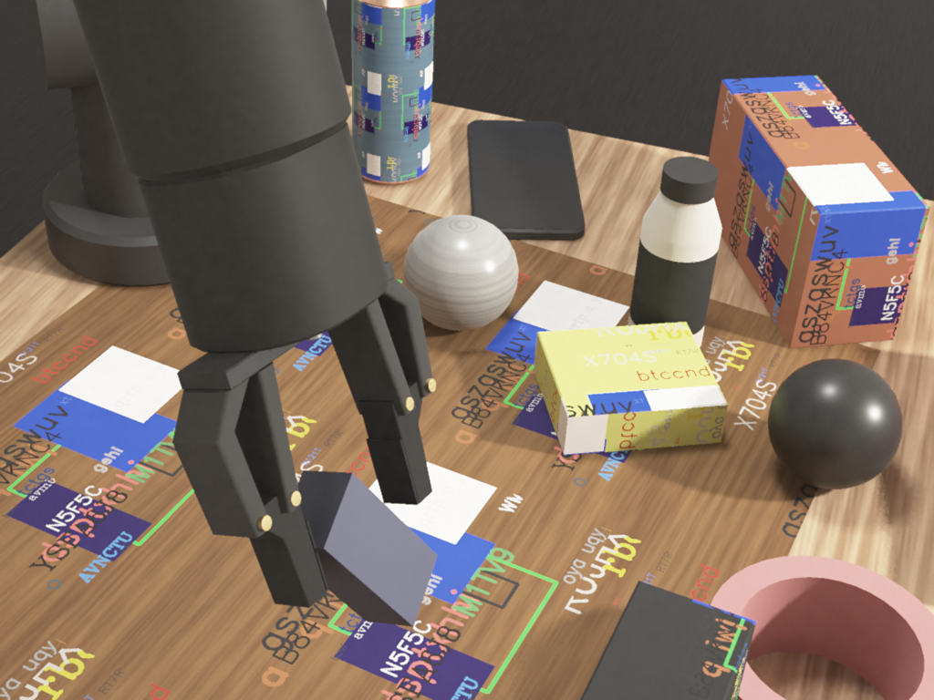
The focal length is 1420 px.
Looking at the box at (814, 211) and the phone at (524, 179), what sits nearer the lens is the box.
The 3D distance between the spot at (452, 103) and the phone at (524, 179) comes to 146 cm.
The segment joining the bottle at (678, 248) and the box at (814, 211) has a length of 8 cm.
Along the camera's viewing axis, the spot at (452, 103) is 239 cm out.
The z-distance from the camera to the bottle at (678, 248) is 77 cm.
